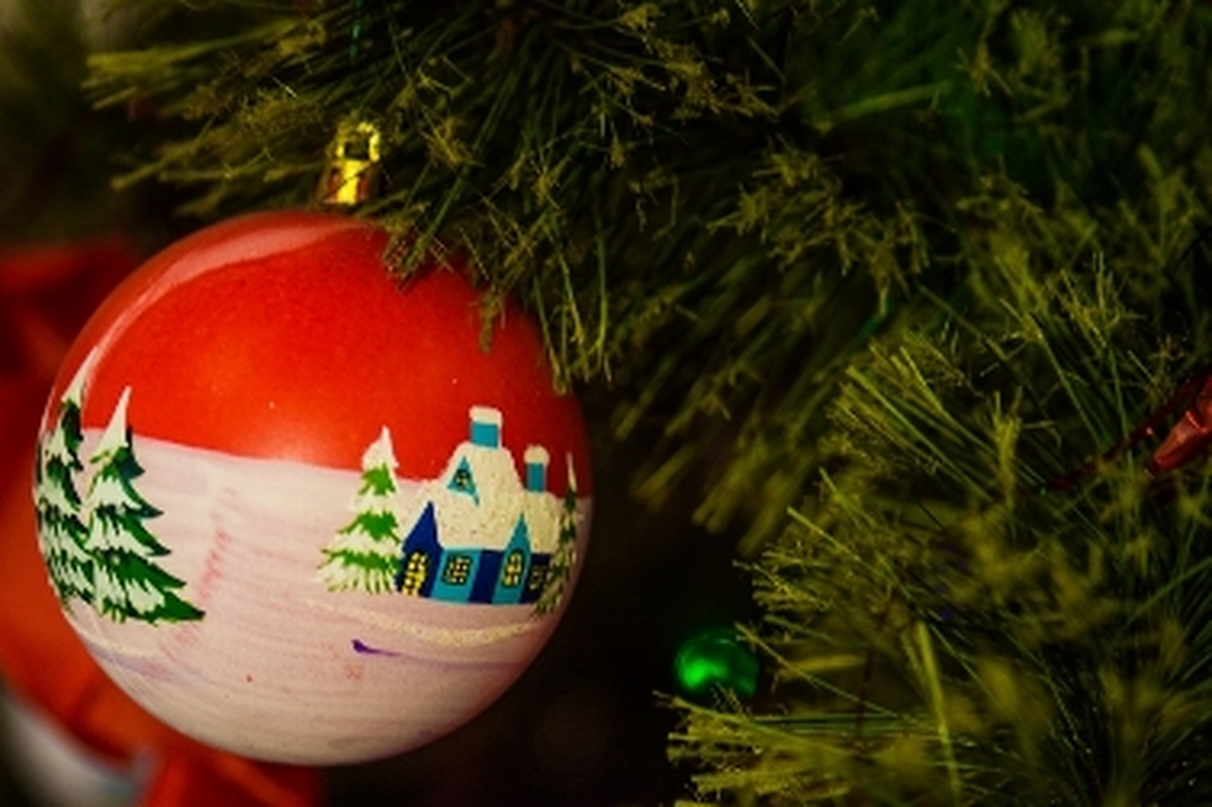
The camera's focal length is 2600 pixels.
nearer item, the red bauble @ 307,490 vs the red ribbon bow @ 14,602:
the red bauble
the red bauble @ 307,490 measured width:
73 millimetres
